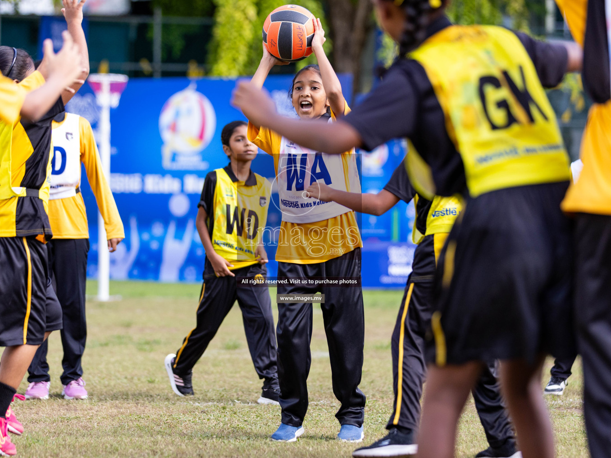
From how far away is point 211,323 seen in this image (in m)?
11.7

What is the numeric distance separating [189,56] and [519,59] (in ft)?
135

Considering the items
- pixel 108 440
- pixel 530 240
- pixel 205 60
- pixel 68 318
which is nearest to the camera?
pixel 530 240

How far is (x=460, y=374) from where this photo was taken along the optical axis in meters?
4.79

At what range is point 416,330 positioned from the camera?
26.5 feet

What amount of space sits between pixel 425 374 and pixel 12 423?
235 cm

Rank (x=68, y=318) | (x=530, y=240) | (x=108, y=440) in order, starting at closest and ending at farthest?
(x=530, y=240) < (x=108, y=440) < (x=68, y=318)

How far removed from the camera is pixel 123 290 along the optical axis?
28.4 metres

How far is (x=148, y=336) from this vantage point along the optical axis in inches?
704

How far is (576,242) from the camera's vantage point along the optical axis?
4.69 metres

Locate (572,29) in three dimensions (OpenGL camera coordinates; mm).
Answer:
(955, 711, -5281)

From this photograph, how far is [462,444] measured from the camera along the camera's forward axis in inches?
331

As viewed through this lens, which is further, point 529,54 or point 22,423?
point 22,423

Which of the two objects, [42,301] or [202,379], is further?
[202,379]

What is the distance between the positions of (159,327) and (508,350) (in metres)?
15.1

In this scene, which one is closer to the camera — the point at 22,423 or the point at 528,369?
the point at 528,369

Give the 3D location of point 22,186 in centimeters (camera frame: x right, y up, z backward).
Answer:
(-173, 26, -904)

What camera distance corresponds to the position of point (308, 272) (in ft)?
29.5

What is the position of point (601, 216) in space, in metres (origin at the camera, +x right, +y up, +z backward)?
(0.91, 0.04, -4.53)

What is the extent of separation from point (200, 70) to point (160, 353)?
29732 millimetres

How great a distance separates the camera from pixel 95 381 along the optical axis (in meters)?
12.5

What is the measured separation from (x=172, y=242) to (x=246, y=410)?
20.7m

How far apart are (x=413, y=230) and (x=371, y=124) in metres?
4.17
